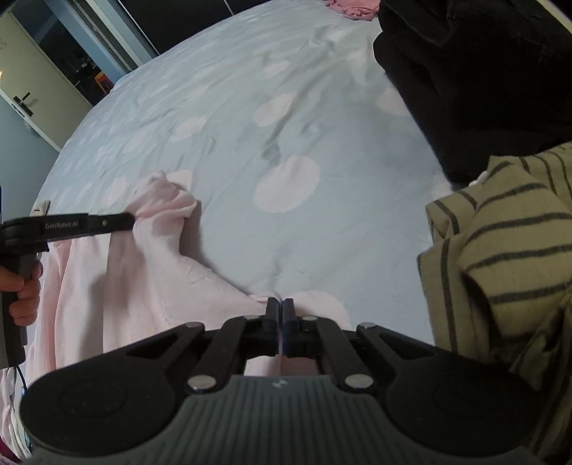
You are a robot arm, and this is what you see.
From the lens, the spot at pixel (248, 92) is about 38.4 cm away.
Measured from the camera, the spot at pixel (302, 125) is 29.3 cm away.
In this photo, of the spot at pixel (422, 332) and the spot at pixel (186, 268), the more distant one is the spot at pixel (186, 268).
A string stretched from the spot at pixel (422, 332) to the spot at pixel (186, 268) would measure 17.6 cm.
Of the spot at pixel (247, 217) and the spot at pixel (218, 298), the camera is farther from the spot at pixel (247, 217).
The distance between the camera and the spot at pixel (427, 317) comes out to 15.8 cm.
